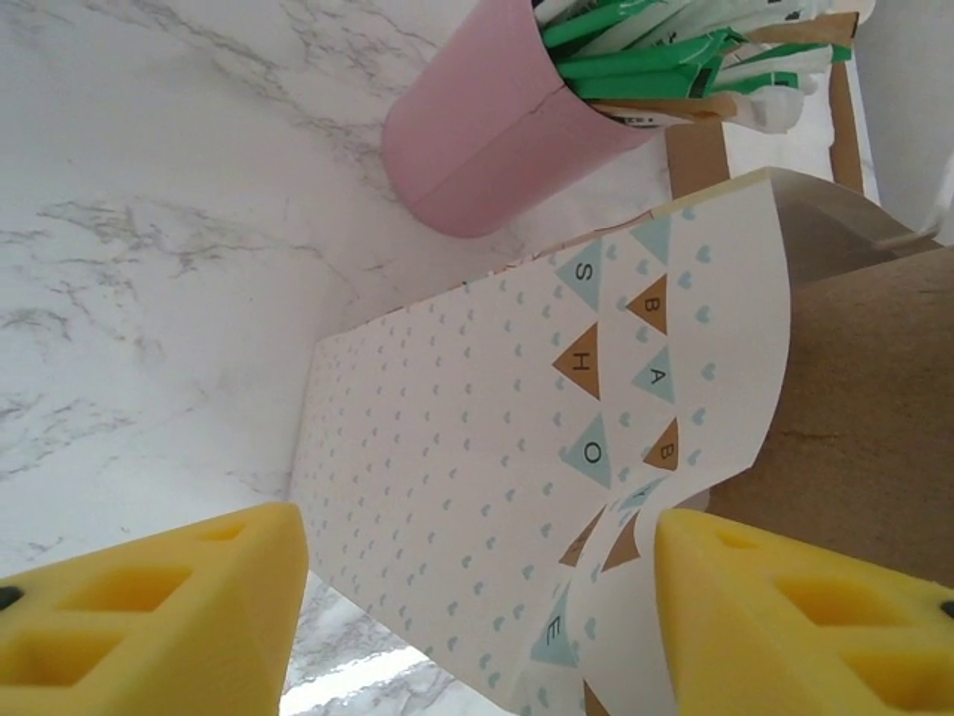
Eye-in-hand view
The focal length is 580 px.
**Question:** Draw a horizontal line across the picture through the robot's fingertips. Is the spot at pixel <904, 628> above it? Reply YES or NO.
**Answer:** NO

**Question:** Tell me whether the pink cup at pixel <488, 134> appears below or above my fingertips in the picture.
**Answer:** above

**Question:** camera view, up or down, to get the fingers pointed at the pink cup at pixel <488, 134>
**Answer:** up

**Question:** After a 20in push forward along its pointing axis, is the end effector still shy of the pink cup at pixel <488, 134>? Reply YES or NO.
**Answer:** NO

